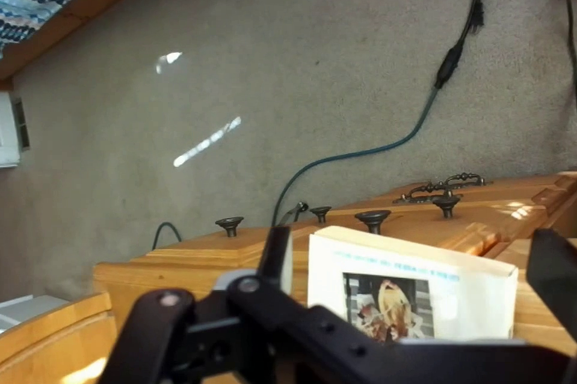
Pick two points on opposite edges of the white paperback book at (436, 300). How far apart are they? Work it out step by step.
Physical span ≈ 10.5 cm
Edges: (308, 273), (513, 316)
Span in pixels = √((513 - 308)² + (316 - 273)²) = 209 px
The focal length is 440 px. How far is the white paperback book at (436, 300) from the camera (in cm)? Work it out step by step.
Depth = focal length · physical span / span in pixels = 440 · 10.5 / 209 = 22.1 cm
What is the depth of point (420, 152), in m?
1.043
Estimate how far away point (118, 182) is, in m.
1.972
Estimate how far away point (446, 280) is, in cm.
19.9
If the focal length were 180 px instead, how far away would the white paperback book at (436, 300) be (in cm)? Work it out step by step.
Depth = focal length · physical span / span in pixels = 180 · 10.5 / 209 = 9.0 cm
